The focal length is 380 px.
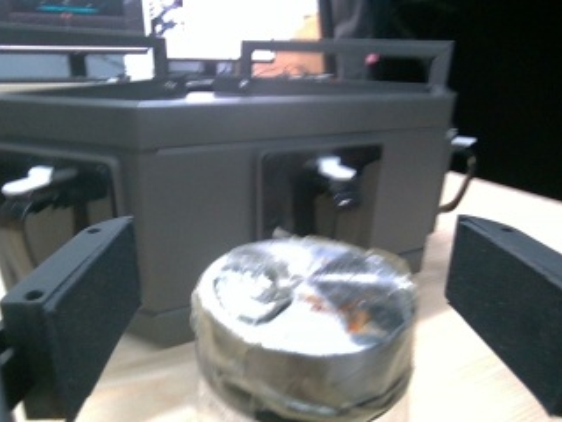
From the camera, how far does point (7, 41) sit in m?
0.212

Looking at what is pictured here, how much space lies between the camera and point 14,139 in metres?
0.213

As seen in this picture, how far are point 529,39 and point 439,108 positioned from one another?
125.8 centimetres

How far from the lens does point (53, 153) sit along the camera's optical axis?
209 mm

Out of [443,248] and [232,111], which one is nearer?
[232,111]

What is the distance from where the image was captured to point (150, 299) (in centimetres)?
22.3

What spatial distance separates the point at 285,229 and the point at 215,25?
1779 mm

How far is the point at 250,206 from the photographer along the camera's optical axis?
21.6 cm

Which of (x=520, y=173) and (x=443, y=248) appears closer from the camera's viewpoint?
(x=443, y=248)

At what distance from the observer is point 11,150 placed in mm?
213

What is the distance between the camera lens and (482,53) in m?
1.374

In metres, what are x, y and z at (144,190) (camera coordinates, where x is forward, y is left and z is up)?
(0.196, 0.072, 0.011)

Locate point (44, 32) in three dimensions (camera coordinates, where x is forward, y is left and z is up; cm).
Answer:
(22.7, 14.8, 11.2)

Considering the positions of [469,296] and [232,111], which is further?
[232,111]

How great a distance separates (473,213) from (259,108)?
0.401 metres

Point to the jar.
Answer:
(304,331)

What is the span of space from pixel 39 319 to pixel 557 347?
3.45 inches

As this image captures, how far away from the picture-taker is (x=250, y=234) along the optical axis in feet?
0.732
